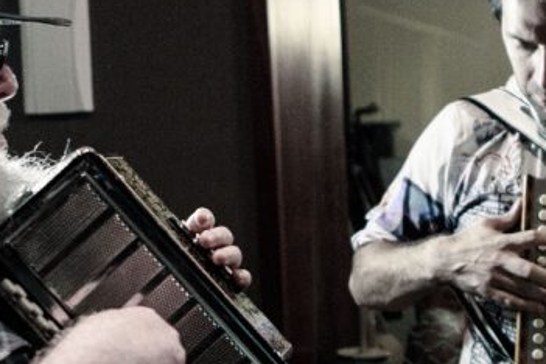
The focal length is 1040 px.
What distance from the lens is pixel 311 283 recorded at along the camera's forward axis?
9.79 feet

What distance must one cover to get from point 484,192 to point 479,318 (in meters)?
0.26

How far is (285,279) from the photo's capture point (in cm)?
290

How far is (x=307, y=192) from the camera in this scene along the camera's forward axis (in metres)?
2.99

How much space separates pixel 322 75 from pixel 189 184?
0.53 metres

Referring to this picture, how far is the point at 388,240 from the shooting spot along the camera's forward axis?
2287mm

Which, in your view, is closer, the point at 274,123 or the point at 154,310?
the point at 154,310

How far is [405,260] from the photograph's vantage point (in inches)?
86.2

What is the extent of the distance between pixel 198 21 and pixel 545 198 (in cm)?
141

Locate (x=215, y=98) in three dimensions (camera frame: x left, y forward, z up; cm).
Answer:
(17, 299, 24)

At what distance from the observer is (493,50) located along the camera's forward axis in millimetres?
4041

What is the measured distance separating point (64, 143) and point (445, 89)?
161 centimetres

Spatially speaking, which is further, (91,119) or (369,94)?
(369,94)

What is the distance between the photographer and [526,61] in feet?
6.93

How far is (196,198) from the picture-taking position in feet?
9.89

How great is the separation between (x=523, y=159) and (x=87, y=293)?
1.05m

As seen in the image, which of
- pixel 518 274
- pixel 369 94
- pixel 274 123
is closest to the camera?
pixel 518 274

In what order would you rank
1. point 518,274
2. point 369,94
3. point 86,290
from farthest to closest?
point 369,94, point 518,274, point 86,290

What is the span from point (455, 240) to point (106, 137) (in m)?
1.35

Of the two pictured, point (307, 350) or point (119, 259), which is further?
point (307, 350)

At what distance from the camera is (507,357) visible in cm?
208

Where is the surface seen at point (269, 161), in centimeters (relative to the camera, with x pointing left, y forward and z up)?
(1, 291, 6)

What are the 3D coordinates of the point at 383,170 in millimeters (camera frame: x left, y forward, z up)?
(-358, 3372, 38)
